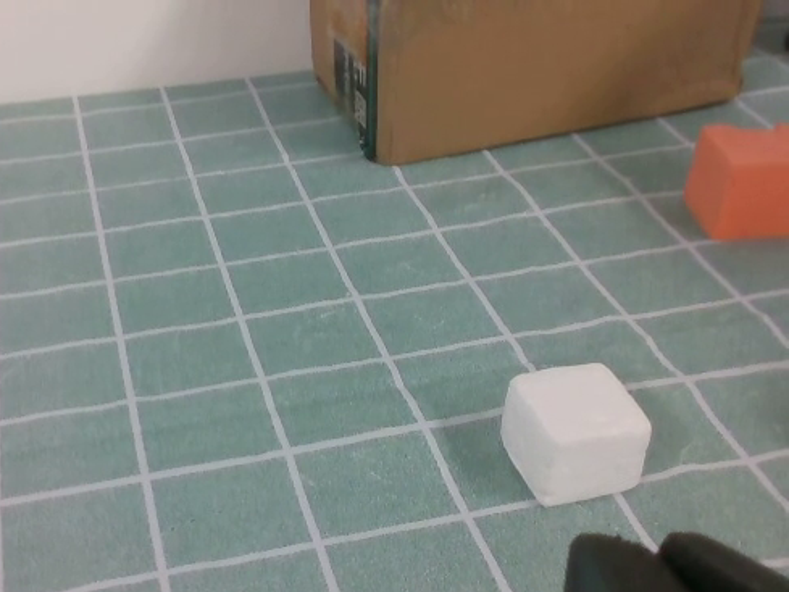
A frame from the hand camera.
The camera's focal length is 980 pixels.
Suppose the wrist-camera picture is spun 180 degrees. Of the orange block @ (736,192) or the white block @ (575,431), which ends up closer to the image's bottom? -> the orange block
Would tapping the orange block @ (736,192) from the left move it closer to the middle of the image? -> no
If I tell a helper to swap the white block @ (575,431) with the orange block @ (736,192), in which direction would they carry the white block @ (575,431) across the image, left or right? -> right
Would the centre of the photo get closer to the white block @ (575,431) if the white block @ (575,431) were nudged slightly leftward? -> yes
